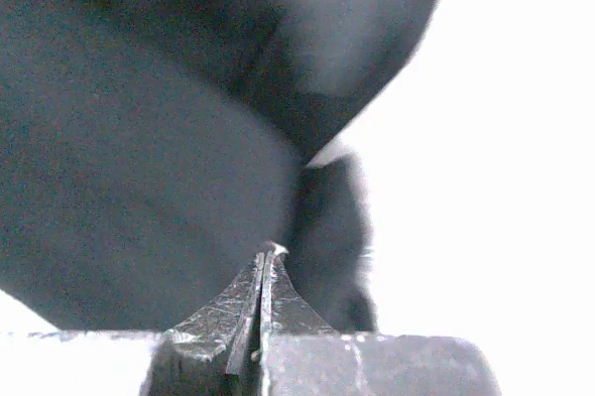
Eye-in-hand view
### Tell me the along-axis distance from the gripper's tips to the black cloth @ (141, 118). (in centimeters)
9 centimeters

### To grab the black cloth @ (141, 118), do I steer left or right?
left

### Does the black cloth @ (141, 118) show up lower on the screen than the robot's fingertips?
no

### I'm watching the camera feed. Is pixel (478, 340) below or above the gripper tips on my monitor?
below

